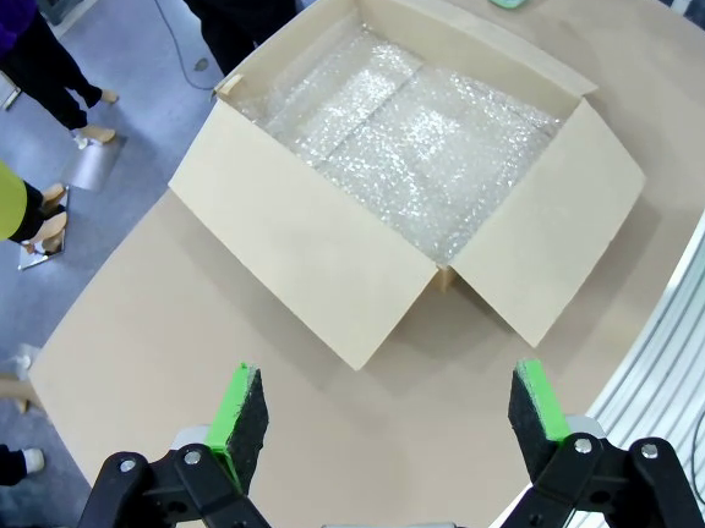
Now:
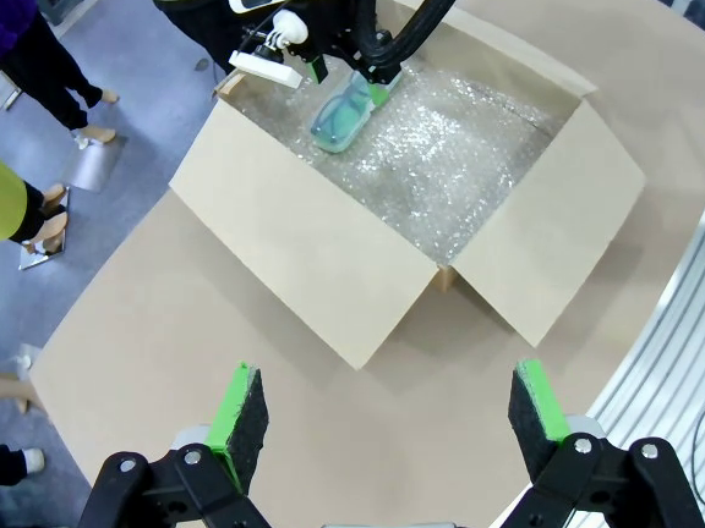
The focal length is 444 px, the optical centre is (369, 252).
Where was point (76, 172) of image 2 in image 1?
[75, 172]
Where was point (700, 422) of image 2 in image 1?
[700, 422]
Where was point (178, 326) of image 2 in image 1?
[177, 326]
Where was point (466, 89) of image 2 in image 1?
[466, 89]
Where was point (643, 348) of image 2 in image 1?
[642, 348]
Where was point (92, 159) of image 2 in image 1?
[91, 159]
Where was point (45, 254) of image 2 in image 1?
[45, 254]
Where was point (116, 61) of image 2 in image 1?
[116, 61]
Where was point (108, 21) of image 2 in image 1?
[107, 21]
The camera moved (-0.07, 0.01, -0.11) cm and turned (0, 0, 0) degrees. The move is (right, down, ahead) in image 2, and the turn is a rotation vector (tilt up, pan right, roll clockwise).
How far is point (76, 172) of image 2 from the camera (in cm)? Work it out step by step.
Same point in image 1: (75, 172)
Lens distortion: too large to triangulate
Estimated depth ≈ 181.2 cm
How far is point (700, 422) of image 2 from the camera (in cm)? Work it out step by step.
Same point in image 1: (700, 422)
Lens distortion: too large to triangulate
Estimated depth ≈ 51.2 cm
